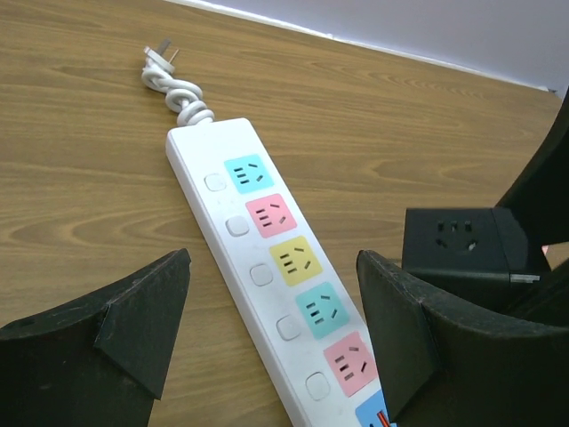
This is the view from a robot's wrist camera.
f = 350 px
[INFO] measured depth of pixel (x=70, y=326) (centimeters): 7
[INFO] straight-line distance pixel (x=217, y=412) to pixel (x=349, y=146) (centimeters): 30
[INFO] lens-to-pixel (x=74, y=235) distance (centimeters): 25
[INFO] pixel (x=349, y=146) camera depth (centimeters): 40
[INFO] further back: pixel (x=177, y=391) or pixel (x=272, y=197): pixel (x=272, y=197)
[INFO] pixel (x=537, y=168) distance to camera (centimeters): 17
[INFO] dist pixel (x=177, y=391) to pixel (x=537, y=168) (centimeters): 24
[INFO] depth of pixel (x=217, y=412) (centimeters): 23
